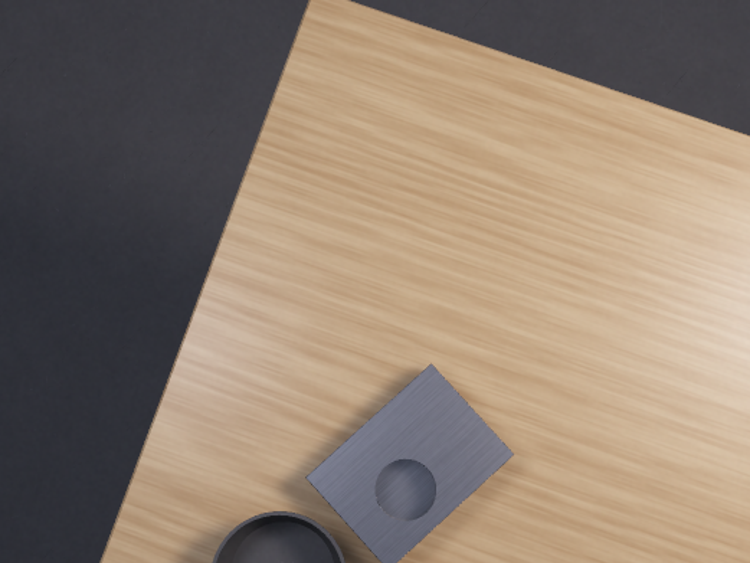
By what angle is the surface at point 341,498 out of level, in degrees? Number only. 0
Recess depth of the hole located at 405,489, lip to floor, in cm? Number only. 2
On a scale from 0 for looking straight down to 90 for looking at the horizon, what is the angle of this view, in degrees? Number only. 10
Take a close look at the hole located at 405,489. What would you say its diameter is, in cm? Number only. 4
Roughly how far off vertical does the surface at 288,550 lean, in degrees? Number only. 90
